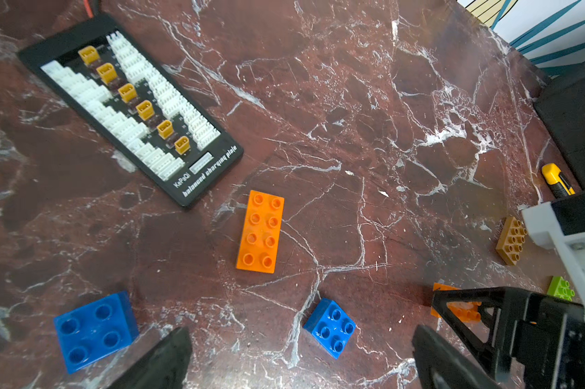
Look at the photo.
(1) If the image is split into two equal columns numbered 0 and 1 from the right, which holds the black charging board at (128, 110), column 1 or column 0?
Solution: column 1
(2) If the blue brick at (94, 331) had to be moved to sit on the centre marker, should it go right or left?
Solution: right
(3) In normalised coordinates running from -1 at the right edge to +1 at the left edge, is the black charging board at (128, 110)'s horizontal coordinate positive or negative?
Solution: positive
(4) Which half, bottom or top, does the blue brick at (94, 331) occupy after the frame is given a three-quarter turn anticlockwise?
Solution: top
